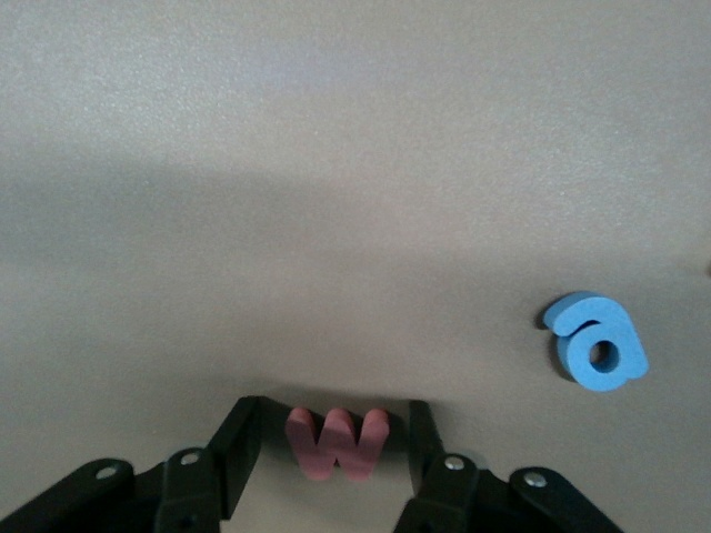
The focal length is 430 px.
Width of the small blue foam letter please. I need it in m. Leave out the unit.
0.025

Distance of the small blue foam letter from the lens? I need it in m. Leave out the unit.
0.137

